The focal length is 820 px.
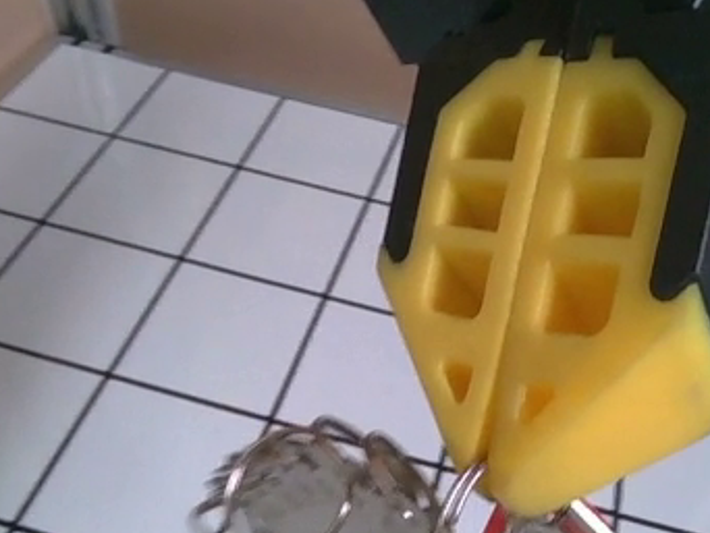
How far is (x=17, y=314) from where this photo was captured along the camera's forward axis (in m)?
0.515

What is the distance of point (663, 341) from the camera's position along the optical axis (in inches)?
4.00

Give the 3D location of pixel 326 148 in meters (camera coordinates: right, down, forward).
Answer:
(-0.021, -0.090, 0.643)

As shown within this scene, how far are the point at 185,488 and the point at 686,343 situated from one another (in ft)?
1.230

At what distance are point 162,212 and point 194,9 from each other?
0.253 meters

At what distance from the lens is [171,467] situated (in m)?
0.446

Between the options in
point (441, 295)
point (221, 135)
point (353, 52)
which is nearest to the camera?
point (441, 295)

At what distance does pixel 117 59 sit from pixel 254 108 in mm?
130

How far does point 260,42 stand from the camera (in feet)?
2.463

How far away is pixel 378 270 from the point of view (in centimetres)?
13.1

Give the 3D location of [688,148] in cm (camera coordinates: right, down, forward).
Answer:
(4.4, -1.5, 10.5)

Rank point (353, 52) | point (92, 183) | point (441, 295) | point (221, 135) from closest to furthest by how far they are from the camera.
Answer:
point (441, 295) → point (92, 183) → point (221, 135) → point (353, 52)

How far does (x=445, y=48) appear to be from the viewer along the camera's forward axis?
136 mm

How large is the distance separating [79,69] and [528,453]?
0.661 meters

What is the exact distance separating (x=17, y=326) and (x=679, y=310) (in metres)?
0.476

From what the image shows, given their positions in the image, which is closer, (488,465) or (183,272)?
(488,465)

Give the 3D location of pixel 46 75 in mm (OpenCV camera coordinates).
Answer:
(-246, -152, 687)

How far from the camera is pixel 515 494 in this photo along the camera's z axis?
113 millimetres

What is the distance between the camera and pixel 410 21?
0.160 m

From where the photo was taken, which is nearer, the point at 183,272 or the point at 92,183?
the point at 183,272

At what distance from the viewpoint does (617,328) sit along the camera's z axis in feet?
0.344

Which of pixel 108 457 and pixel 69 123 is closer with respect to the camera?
pixel 108 457

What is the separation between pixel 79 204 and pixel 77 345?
12.6 cm
